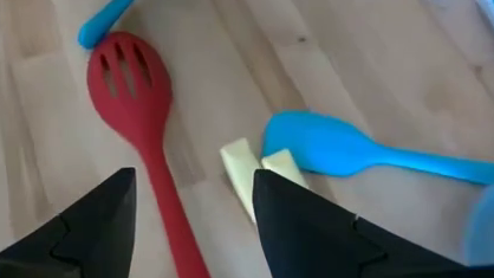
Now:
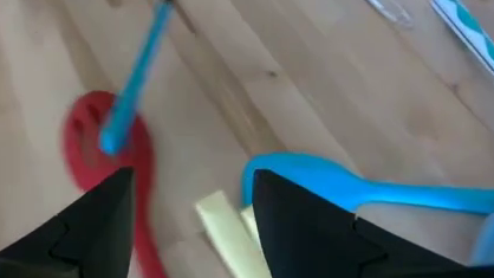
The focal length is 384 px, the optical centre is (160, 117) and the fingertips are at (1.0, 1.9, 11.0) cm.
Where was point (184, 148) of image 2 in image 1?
[208, 95]
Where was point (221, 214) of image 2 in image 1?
[243, 161]
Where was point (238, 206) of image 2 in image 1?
[259, 156]
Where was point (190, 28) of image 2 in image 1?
out of view
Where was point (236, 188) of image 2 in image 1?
[259, 140]
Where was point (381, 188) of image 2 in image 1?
[391, 152]
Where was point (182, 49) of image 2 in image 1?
[219, 7]
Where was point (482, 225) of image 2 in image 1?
[479, 195]
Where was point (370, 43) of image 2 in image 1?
[401, 18]
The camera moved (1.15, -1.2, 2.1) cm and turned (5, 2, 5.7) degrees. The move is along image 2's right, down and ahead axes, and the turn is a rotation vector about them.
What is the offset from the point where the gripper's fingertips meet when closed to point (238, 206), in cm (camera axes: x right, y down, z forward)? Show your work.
Same point in image 1: (259, 156)
Lens distortion: small
Corrected for the turn = (259, 156) rotated by (-5, -2, -5.7) degrees = (251, 180)
Parallax in y = 180 - 206 = -26 px
Pixels from centre = 180 - 117 = 63 px
Depth = (focal length * move down - pixels from centre * move ahead) / parallax = (384 * (-1.2) - 63 * 2.1) / (-26) = (-460.8 - 132.3) / (-26) = -593.1 / (-26) = 22.8 cm
Right of the camera = (x - centre x) * depth / focal length = (238 - 160) * 22.8 / 384 = 4.6 cm
Down from the camera = (y - centre y) * depth / focal length = (206 - 117) * 22.8 / 384 = 5.3 cm
From the fingertips = (right, down, depth) - fingertips = (4.6, 5.3, 22.8) - (1.0, 1.9, 11.0) = (3.6, 3.4, 11.8) cm
If I closed now, would that point be between the fingertips? no
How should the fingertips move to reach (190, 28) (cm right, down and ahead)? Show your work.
Same point in image 1: out of view, so can't triangulate
Depth ~ 28.8 cm
Right of the camera = (x - centre x) * depth / focal length = (190 - 160) * 28.8 / 384 = 2.2 cm
Down from the camera = (y - centre y) * depth / focal length = (28 - 117) * 28.8 / 384 = -6.7 cm
From the fingertips = (right, down, depth) - fingertips = (2.2, -6.7, 28.8) - (1.0, 1.9, 11.0) = (1.2, -8.6, 17.8) cm
If I closed now, would that point be between the fingertips? no
